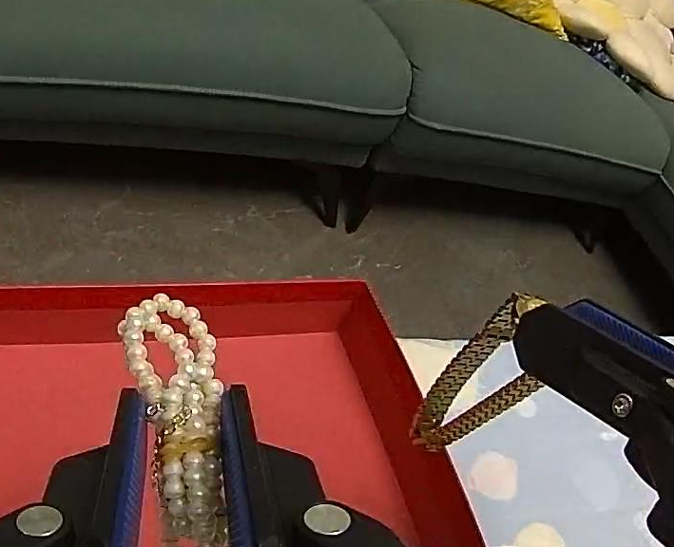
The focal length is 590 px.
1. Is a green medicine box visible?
No
2. What's the depth of point [172, 267] in this frame, in centimeters? Leave out the unit.
90.8
3. Estimate the distance from the camera to the red box @ [34, 386]. I need it in centimeters. Leave out the unit.
28.0
